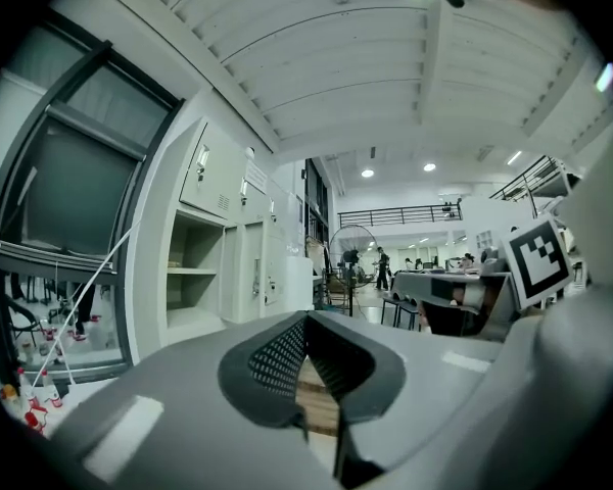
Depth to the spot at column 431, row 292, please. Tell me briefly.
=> 0.4 feet from the camera.
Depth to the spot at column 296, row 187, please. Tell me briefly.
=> 8.8 feet from the camera.
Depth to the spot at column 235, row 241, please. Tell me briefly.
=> 2.1 feet from the camera.
